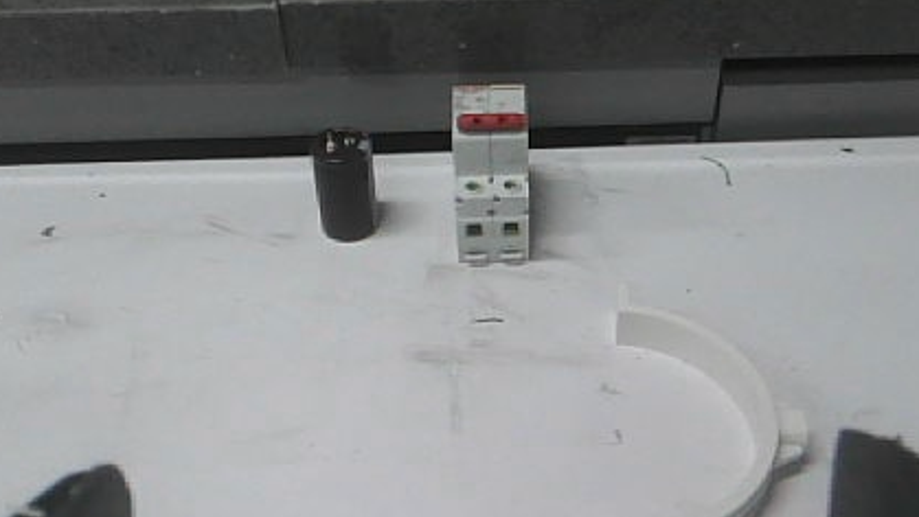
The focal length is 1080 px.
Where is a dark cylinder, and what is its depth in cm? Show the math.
Pixel: (341, 152)
Opposite edges: (340, 129), (349, 240)
Size in pixels = sqrt((349 - 340)**2 + (240 - 129)**2) = 111 px
Real size ~ 5.7 cm
Depth = focal length * real size / size in pixels = 1080 * 5.7 / 111 = 55.5 cm
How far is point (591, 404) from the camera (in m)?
0.455
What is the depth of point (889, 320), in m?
0.486
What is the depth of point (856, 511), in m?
0.110
